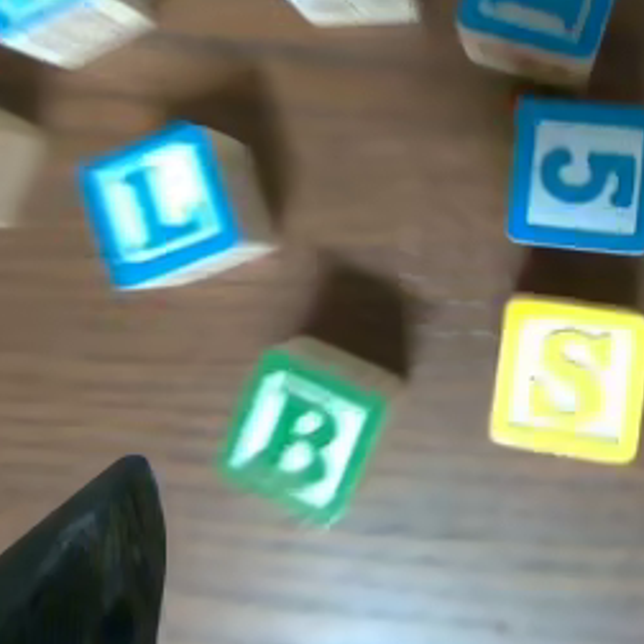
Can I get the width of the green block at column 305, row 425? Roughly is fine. Roughly 3 cm
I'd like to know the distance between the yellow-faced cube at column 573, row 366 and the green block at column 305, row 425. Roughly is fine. Roughly 6 cm
